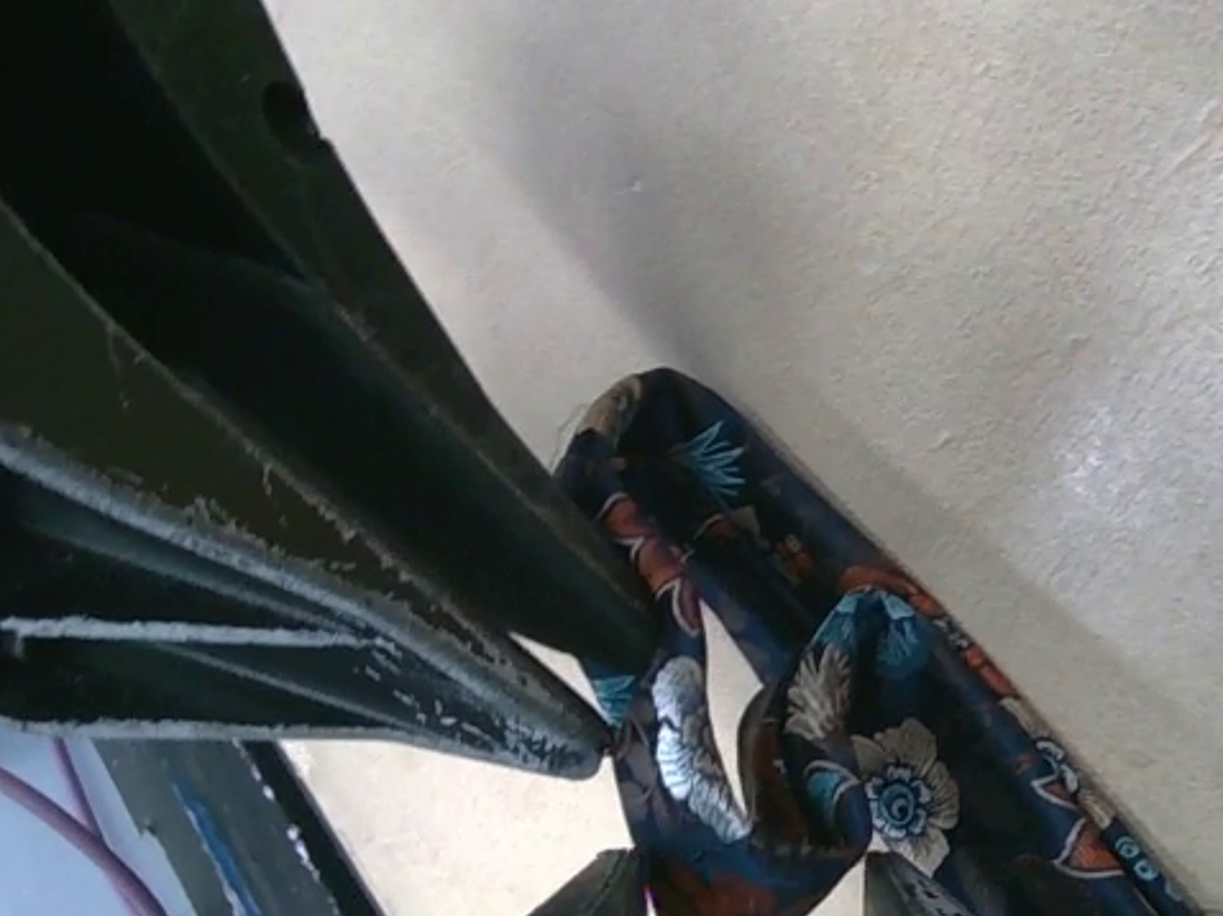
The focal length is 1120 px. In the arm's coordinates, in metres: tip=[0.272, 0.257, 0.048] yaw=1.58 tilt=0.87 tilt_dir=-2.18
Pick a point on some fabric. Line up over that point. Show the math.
Fabric: at (899, 750)
Spot straight below the gripper: (746, 859)
Offset right in the picture ≈ 0.005 m
Offset up in the picture ≈ 0.008 m
Picture right, in the arm's axes = (cos(yaw), sin(yaw)) = (cos(1.58), sin(1.58)) = (-0.009, 1.000)
Picture up, in the arm's axes = (-sin(yaw), cos(yaw)) = (-1.000, -0.009)
Move = offset right × picture right + offset up × picture up = 0.005 × (-0.009, 1.000) + 0.008 × (-1.000, -0.009) = (-0.008, 0.005) m
New position = tip + move = (0.272, 0.257) + (-0.008, 0.005) = (0.264, 0.262) m
Length of the move = √((-0.008)² + 0.005²) = 0.009 m
Lined up before the move (within 0.02 m)? 0.009 < 0.02, so yes
